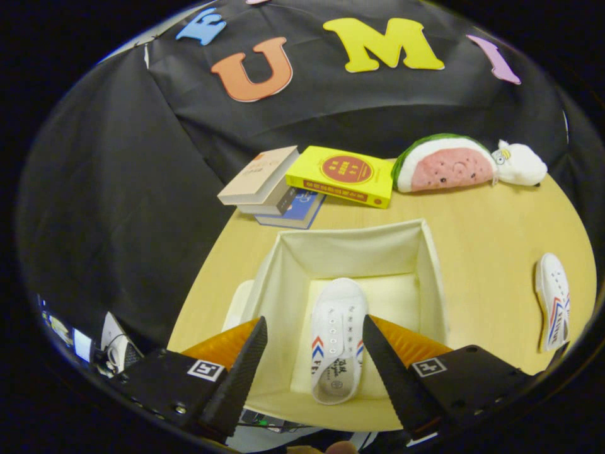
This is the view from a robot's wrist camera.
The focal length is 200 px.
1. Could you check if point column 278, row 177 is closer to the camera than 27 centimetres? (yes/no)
no
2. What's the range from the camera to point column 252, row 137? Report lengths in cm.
74 centimetres
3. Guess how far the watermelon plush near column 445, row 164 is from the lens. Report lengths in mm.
365 millimetres
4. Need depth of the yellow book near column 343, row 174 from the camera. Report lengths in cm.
48 centimetres
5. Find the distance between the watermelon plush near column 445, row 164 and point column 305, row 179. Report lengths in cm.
34 centimetres
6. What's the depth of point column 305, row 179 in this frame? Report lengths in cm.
48 centimetres
